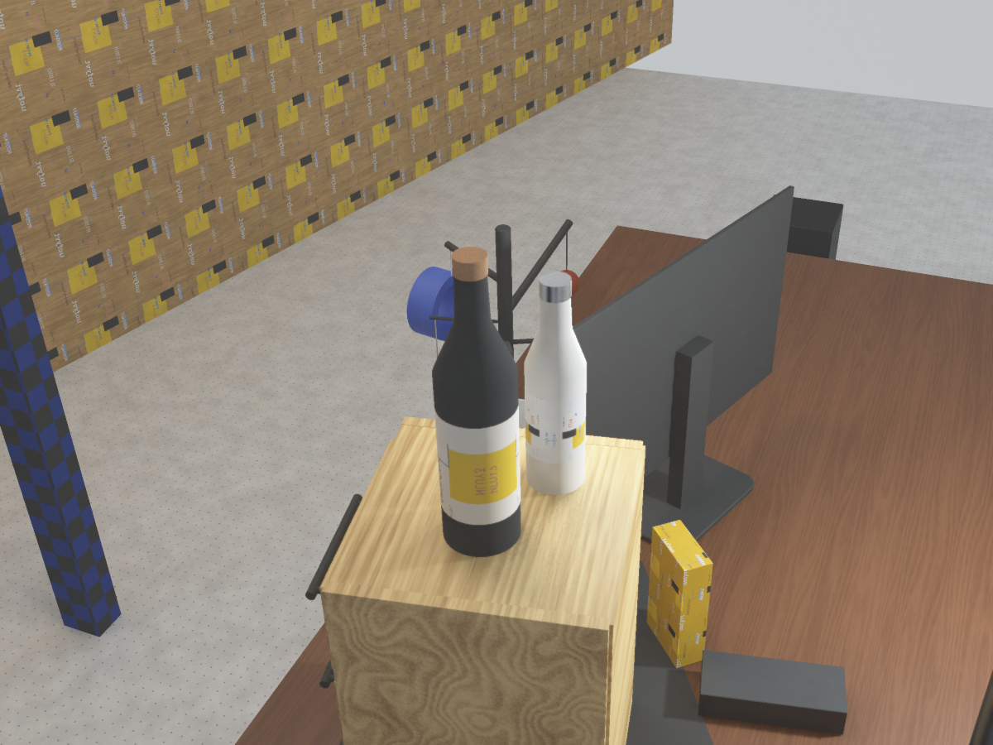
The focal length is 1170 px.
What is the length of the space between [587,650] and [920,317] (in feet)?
4.67

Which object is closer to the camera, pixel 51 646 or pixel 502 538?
pixel 502 538

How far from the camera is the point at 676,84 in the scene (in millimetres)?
5573

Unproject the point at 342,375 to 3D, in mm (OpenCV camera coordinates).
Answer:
(-464, 9, 3551)

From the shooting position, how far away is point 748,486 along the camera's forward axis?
1801mm

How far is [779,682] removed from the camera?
1.44 meters

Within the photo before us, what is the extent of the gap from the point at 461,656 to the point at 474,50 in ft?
13.18

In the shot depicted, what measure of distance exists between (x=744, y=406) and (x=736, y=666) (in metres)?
0.63

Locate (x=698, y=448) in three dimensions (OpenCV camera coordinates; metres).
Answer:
(0.298, 0.112, 1.732)

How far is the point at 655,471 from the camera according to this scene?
1.84 meters

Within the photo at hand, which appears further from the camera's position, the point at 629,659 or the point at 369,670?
the point at 629,659

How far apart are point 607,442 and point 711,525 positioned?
21.17 inches

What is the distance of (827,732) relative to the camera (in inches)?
55.88

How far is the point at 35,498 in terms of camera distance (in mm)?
2477

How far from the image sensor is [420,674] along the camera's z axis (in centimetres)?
111.0

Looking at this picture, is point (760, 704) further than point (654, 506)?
No

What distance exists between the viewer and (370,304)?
390.7 cm
